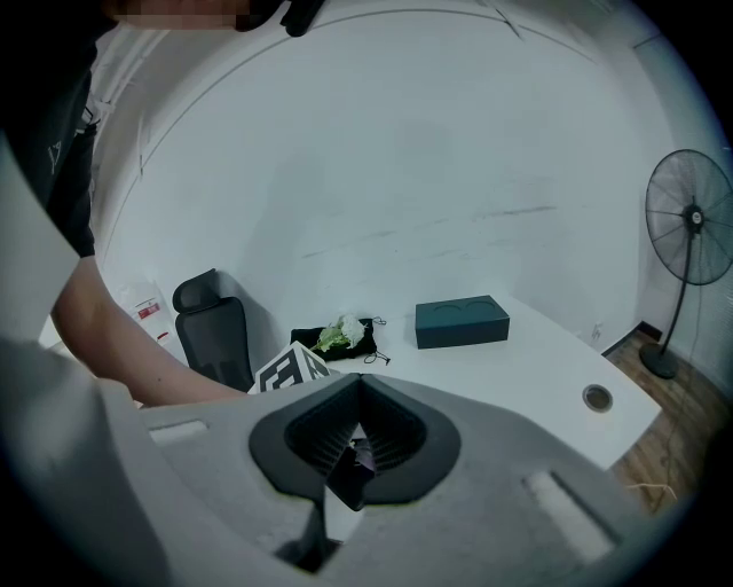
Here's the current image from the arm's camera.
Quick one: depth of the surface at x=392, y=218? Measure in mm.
531 millimeters
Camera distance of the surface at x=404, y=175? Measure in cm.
48.4 centimeters
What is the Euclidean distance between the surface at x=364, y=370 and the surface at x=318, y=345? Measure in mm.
191 millimeters
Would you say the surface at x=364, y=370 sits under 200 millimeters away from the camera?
no
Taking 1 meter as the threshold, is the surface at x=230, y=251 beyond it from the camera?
no
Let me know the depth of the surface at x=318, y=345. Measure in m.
0.540 meters
